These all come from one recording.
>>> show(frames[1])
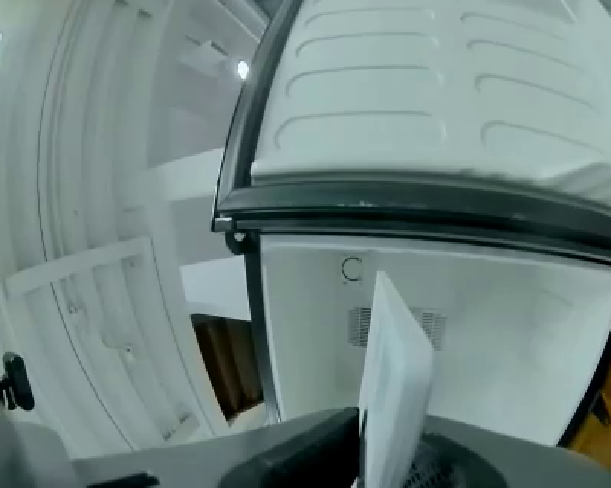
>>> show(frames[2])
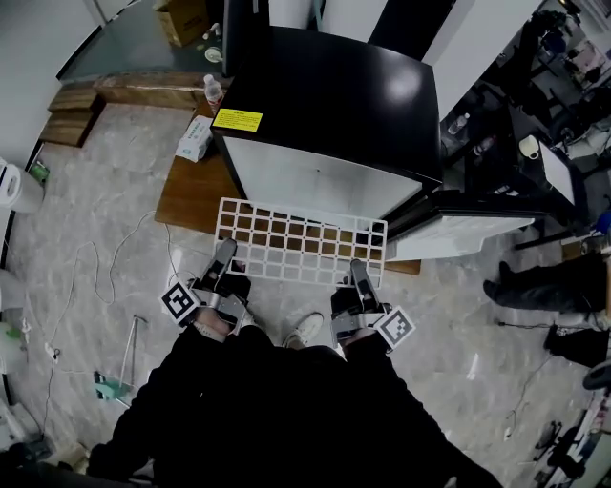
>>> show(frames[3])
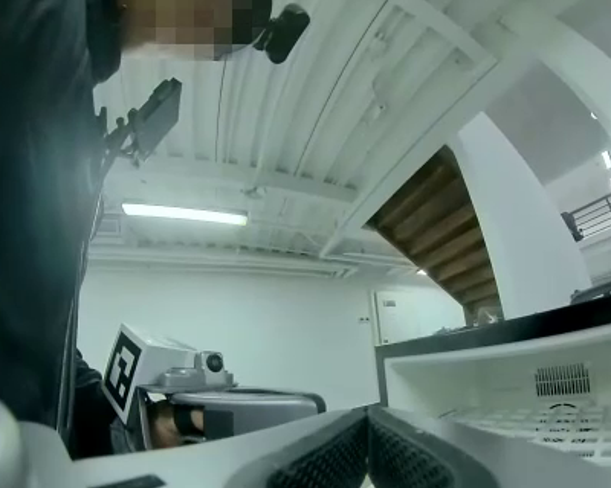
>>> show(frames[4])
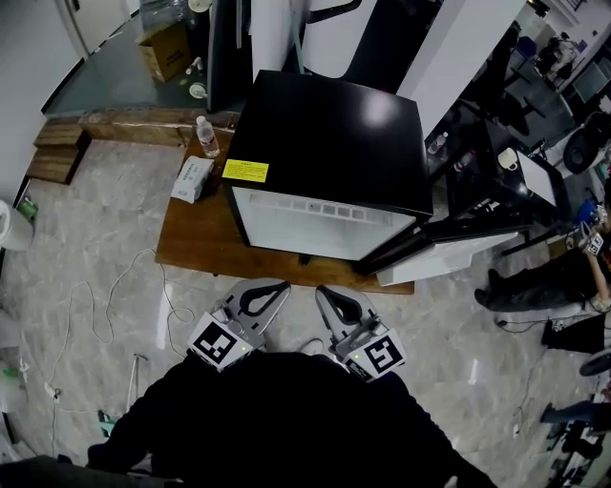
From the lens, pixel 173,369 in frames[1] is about 69.6 inches away.
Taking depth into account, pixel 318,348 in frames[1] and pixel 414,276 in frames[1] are 8.9 inches apart.
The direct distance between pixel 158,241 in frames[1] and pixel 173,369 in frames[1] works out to 42.0 inches.
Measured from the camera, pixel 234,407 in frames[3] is 4.8 inches away.
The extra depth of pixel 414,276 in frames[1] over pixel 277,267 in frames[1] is 4.7 inches.
